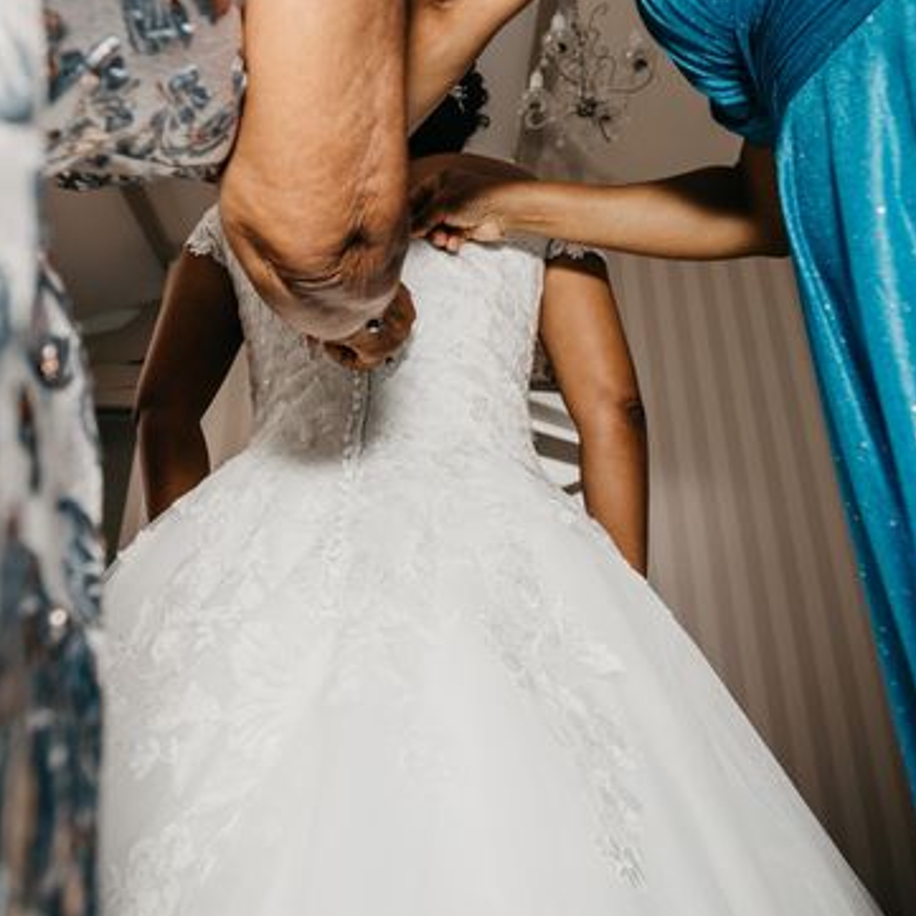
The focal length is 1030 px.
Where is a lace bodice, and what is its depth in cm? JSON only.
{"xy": [422, 379], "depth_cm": 109.5}
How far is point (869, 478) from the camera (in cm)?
63.4
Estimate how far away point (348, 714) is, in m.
0.689
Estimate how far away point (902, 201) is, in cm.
61.6
